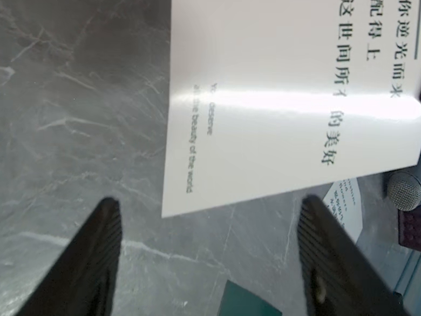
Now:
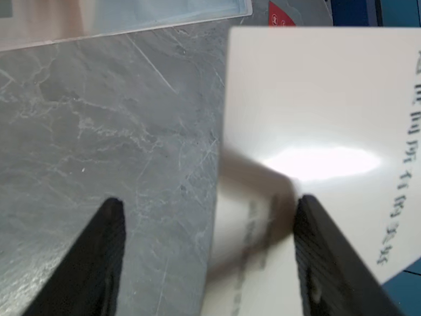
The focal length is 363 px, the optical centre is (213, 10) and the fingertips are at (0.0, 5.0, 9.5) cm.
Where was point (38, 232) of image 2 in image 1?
[137, 134]
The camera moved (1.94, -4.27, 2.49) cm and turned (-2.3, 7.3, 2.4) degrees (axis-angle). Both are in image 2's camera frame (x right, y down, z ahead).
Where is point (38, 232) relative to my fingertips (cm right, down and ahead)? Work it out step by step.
In image 1: (137, 134)
Lens distortion: small
With the camera's turn undone = (137, 134) rotated by (2.3, -7.3, -2.4) degrees = (94, 126)
Parallax in y = 126 − 232 = -106 px
Pixels from centre = 126 − 10 = 116 px
Depth = (focal length × move down − pixels from centre × move ahead) ÷ parallax = (363 × (-4.27) − 116 × 2.49) ÷ (-106) = (-1550.01 − 288.84) ÷ (-106) = -1838.85 ÷ (-106) = 17.3 cm
Right of the camera ≈ -8.4 cm
Down from the camera ≈ 9.9 cm
Offset = (right, down, depth) − fingertips = (-8.4, 9.9, 17.3) − (0.0, 5.0, 9.5) = (-8.4, 4.9, 7.8) cm
Between the fingers? no
